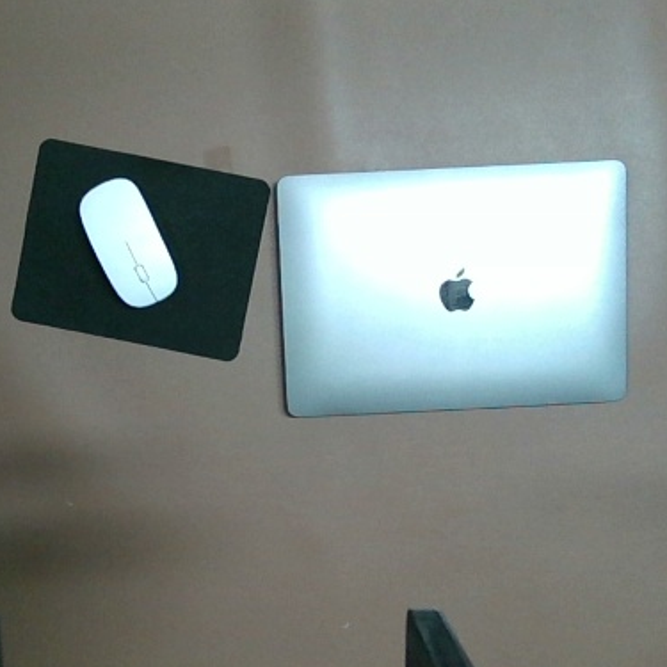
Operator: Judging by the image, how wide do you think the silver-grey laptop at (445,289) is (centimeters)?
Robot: 20.8 cm.
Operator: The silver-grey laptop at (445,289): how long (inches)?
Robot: 11.9 in.
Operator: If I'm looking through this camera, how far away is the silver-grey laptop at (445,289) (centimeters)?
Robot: 60.3 cm.
